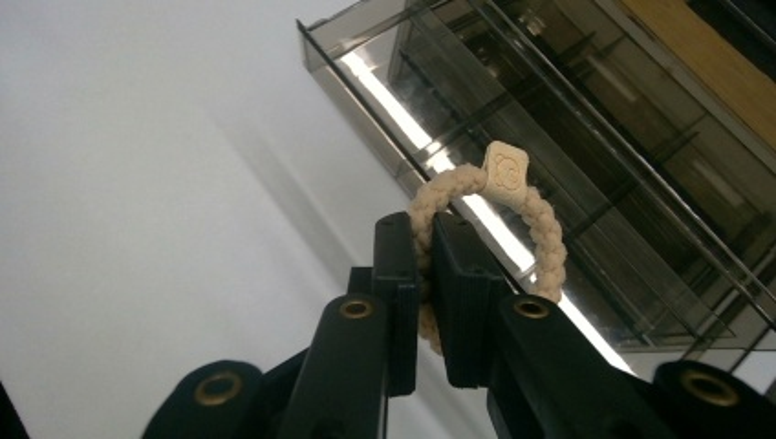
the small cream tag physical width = 0.4 inches
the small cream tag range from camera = 3.8 inches
